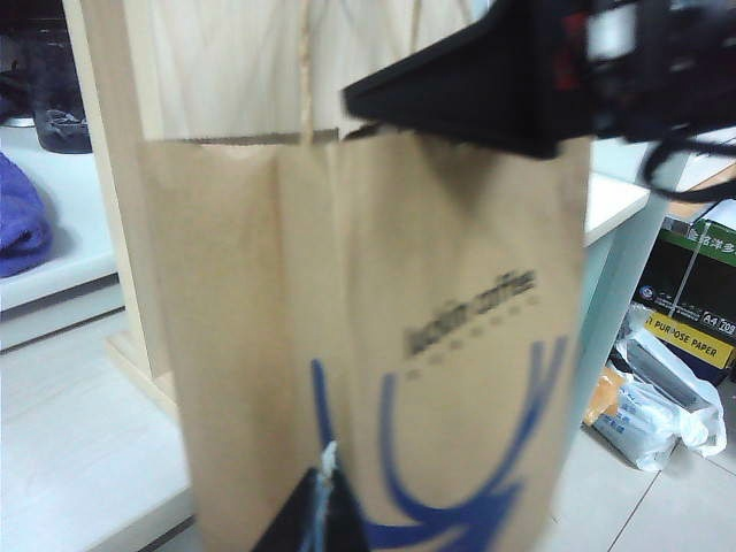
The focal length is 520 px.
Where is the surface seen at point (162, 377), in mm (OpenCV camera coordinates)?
(-127, 59, 311)

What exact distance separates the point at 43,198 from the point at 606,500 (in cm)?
124.5

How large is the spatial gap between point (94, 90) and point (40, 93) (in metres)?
0.302

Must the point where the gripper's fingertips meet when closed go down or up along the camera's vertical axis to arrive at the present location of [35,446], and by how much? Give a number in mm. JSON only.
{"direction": "down", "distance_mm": 53}

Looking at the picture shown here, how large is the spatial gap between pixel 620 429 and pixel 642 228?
2.481 ft

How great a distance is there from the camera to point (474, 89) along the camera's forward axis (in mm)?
174

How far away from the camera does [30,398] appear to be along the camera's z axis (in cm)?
30.9

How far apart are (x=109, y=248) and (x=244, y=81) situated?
20.0 cm

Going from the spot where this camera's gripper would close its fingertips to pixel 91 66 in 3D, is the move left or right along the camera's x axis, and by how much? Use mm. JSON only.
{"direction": "left", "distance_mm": 112}

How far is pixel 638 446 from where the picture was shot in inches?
49.90

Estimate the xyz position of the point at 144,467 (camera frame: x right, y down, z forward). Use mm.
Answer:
(-123, 100, 277)

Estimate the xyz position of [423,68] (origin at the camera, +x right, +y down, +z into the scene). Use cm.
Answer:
(1.6, -7.2, 17.9)

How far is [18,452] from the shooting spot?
27.6 centimetres

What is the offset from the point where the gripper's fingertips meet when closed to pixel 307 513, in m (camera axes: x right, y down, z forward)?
(-0.002, 0.000, -0.011)

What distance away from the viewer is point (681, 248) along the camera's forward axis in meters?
1.306

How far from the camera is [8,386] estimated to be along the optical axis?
0.314 m

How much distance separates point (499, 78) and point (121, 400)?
278mm

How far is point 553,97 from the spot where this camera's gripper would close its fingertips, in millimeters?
124

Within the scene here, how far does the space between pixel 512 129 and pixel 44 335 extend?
1.110 feet

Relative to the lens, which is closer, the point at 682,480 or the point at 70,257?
the point at 70,257

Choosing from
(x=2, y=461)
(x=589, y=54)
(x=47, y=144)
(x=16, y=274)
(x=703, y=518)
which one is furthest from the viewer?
(x=703, y=518)

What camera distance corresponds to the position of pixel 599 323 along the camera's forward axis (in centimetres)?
82.8

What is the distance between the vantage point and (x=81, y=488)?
0.263 m

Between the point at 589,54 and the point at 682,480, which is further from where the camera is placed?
the point at 682,480

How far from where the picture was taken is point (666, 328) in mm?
1409

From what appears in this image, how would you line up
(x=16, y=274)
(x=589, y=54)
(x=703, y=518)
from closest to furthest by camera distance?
(x=589, y=54) → (x=16, y=274) → (x=703, y=518)

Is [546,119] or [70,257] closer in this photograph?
[546,119]
